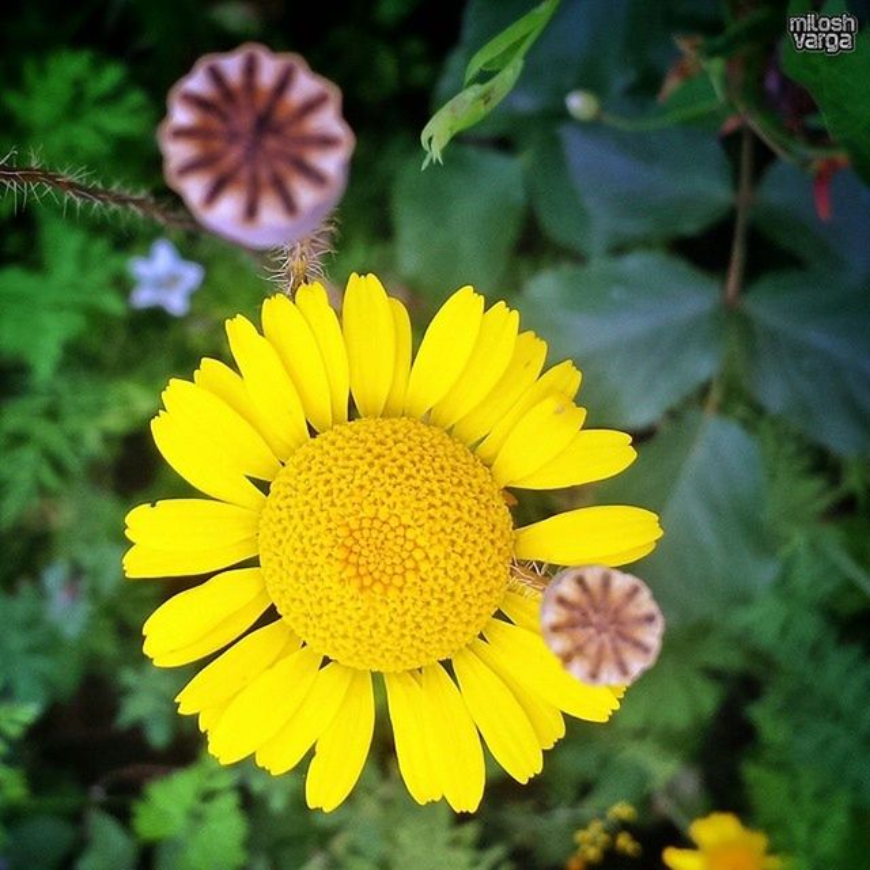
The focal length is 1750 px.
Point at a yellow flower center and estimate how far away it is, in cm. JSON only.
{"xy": [385, 543], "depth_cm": 13.1}
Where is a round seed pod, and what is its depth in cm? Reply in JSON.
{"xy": [256, 144], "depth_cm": 10.2}
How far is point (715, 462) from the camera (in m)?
0.168
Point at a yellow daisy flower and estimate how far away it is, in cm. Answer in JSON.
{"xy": [377, 540], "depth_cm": 13.1}
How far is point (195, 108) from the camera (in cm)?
10.1
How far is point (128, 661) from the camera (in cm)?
19.1
